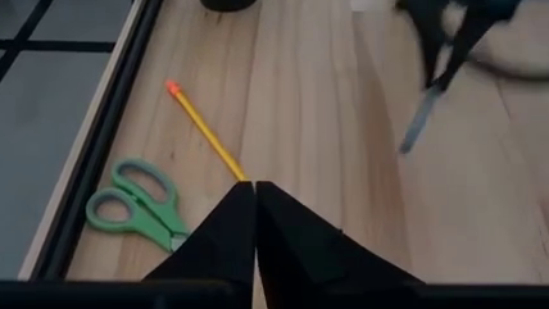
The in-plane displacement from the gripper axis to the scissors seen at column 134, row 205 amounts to 8.9 cm left and 12.8 cm down.
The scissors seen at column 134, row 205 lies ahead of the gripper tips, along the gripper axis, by 22.1 cm.
